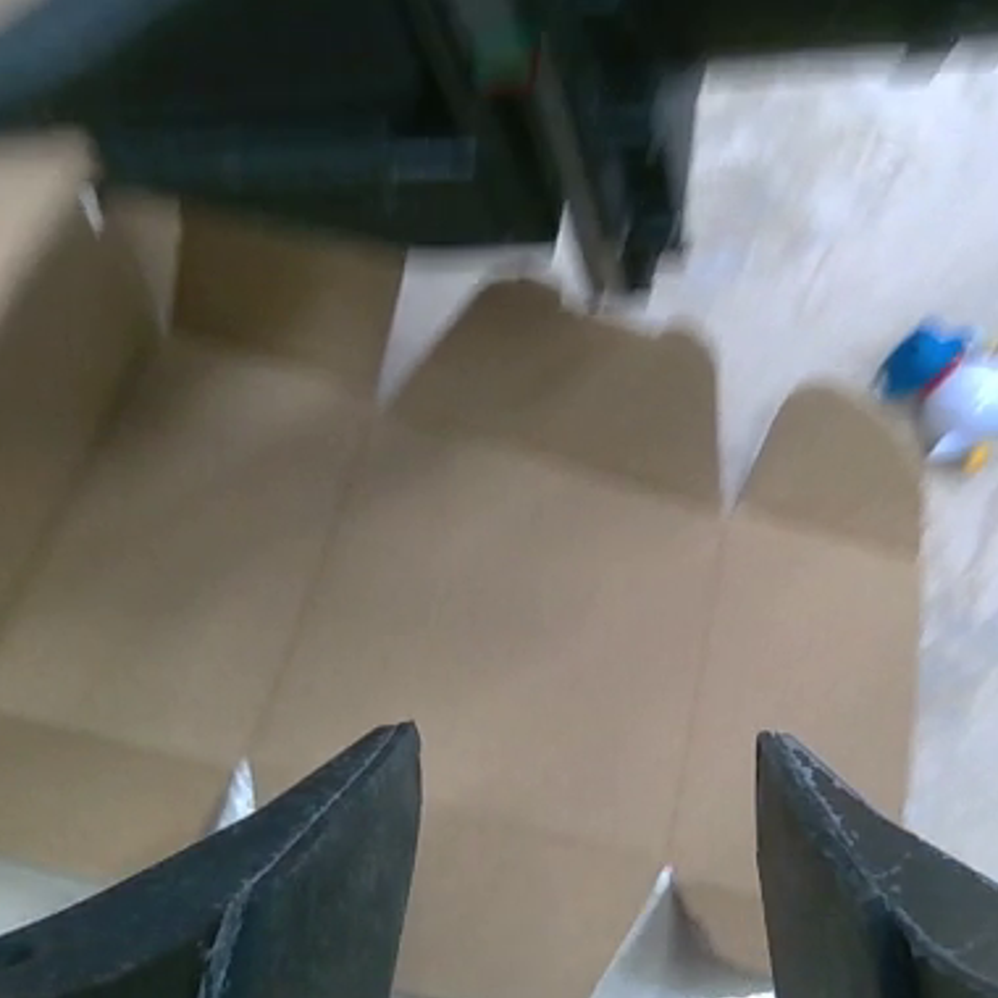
Would turning the camera right swing it away from or toward the paper box at (284, 563)?
A. toward
B. away from
B. away from

Pulling the paper box at (284, 563) to centre it in the picture: is the trailing edge its right or left side?
A. left
B. right
A. left

